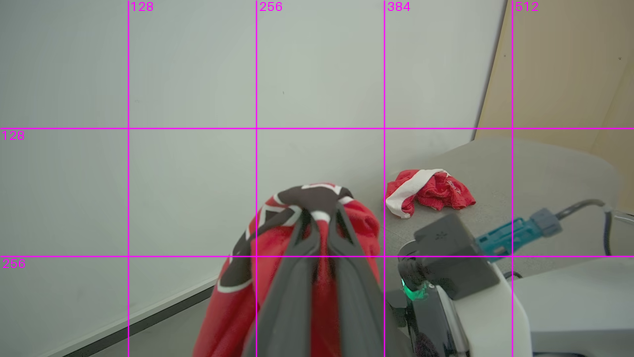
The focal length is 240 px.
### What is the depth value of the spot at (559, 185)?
60.3cm

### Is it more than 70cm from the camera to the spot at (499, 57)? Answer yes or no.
yes

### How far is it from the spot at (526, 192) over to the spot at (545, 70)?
100.3cm

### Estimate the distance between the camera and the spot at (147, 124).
52.8cm

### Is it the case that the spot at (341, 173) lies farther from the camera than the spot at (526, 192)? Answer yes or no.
yes

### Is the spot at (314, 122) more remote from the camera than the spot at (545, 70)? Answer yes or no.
no

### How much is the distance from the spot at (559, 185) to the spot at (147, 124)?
102.7cm

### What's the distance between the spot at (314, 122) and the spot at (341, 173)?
24.8cm

